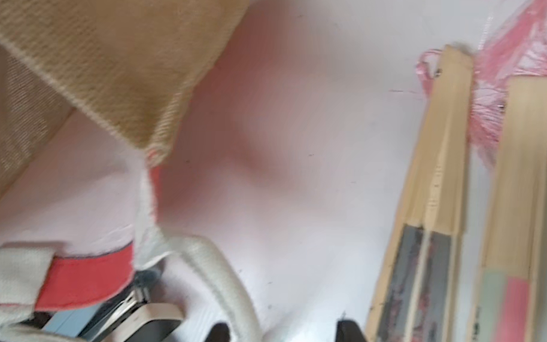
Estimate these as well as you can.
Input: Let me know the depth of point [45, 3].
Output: 13.8cm
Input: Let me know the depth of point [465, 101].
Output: 24.4cm
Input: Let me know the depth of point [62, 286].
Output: 23.9cm
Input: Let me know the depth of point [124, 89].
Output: 15.1cm
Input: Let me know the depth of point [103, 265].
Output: 24.0cm
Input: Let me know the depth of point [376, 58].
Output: 28.0cm
